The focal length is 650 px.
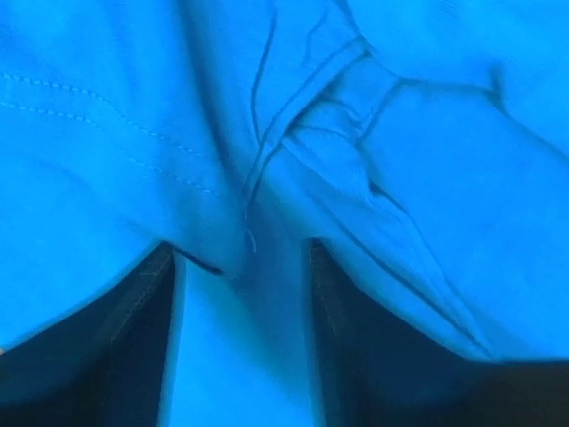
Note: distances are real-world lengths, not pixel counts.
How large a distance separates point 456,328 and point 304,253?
1.60 inches

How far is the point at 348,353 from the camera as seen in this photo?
8.4 cm

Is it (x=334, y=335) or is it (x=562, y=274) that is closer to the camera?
(x=334, y=335)

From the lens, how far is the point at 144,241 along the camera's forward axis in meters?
0.172

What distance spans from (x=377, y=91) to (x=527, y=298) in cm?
6.0

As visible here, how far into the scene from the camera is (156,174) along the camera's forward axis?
16.3cm

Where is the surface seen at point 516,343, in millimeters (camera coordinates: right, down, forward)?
(55, 31, 159)

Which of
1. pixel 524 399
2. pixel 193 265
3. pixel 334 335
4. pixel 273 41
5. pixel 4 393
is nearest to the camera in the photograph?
pixel 524 399

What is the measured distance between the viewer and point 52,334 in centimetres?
9.3

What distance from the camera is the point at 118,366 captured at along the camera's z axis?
0.088 meters

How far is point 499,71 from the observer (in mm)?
138

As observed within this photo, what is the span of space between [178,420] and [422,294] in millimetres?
80

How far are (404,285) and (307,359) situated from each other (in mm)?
33

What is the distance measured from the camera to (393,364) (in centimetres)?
7.9

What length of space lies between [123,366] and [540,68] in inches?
4.02

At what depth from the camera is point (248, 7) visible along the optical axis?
14.6 centimetres

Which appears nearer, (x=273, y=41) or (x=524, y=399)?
(x=524, y=399)

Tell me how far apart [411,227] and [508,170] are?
1.00 inches

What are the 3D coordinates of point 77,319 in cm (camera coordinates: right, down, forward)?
(-3.1, 1.6, 9.8)

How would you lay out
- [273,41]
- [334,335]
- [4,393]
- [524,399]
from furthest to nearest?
[273,41] → [334,335] → [4,393] → [524,399]

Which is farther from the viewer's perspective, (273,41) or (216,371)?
(216,371)

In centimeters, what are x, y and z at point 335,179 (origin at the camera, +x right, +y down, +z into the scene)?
(1.2, -0.8, 15.2)

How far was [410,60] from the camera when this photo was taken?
141 mm
